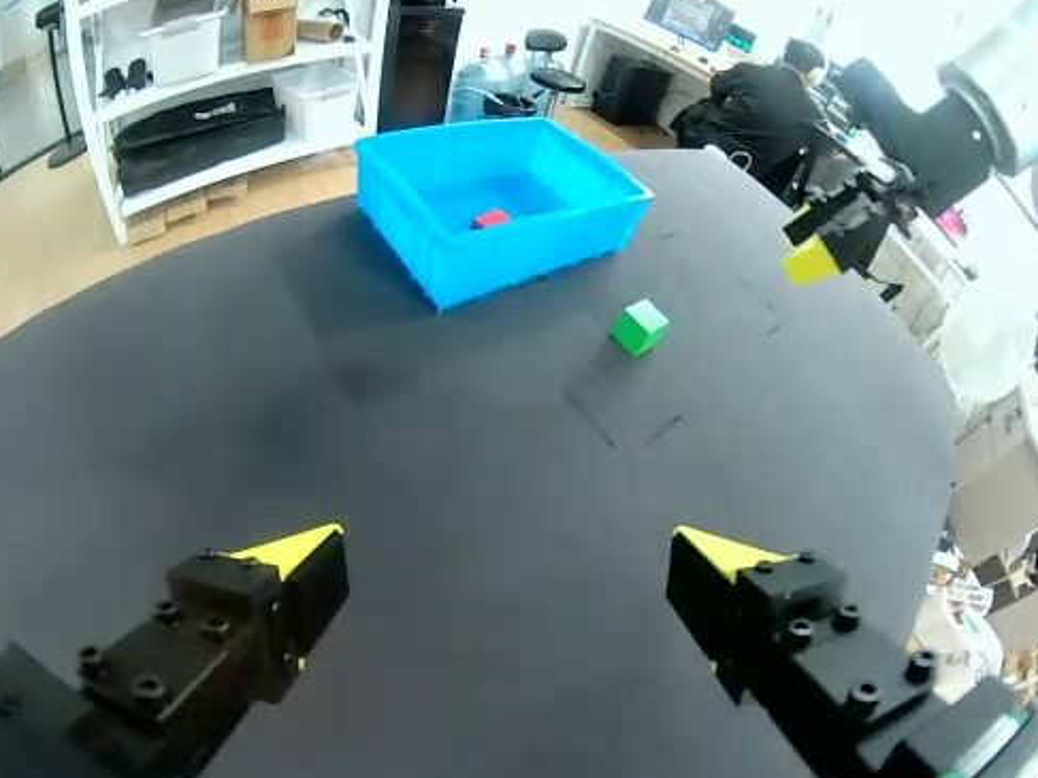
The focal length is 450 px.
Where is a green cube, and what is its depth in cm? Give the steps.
Position in the image: (638, 327)
Edges: (621, 349), (656, 308)
Apparent span = √((656 - 621)² + (349 - 308)²) = 54 px
Real span ≈ 4.3 cm
Depth = focal length · real span / apparent span = 450 · 4.3 / 54 = 35.8 cm
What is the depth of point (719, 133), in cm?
154.8
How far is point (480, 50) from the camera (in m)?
1.82
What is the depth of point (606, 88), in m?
2.40
